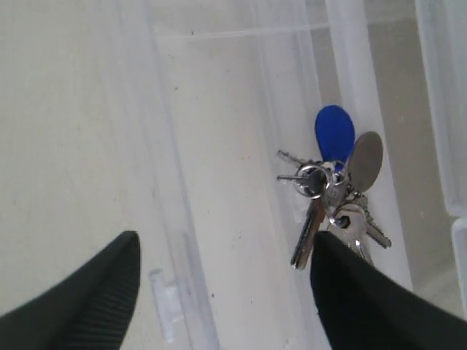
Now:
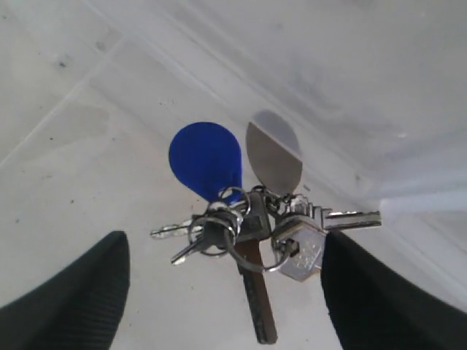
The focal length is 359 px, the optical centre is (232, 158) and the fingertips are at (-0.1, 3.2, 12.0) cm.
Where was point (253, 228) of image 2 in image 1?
[330, 196]
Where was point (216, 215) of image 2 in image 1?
[326, 170]
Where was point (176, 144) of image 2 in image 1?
[323, 115]
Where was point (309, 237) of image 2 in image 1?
[359, 223]
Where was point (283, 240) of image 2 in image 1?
[342, 215]
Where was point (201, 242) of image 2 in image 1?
[303, 179]
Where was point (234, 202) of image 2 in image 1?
[336, 171]
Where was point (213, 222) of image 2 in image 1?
[321, 173]
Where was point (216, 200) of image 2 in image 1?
[329, 161]
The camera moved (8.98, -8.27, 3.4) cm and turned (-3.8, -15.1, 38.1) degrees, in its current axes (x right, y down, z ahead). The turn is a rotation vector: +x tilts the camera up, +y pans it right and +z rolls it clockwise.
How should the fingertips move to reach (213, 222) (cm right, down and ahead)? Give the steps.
Match in image 1: (321, 173)
Lens distortion: small
With the camera's turn undone = (321, 173) rotated by (3.8, 15.1, -38.1) degrees = (405, 54)
Shift in x = 405 - 213 = 192 px
Pixels from centre = 405 - 232 = 173 px
Depth = (focal length * move right - pixels from centre * move ahead) / shift = (359 * 8.98 - 173 * 3.4) / 192 = (3223.82 - 588.2) / 192 = 2635.62 / 192 = 13.7 cm
Right of the camera = (x - centre x) * depth / focal length = (213 - 232) * 13.7 / 359 = -0.7 cm
Down from the camera = (y - centre y) * depth / focal length = (222 - 158) * 13.7 / 359 = 2.4 cm
Offset = (right, down, depth) - fingertips = (-0.7, 2.4, 13.7) - (-0.1, 3.2, 12.0) = (-0.6, -0.8, 1.7) cm
Would the fingertips close on that exact spot? no
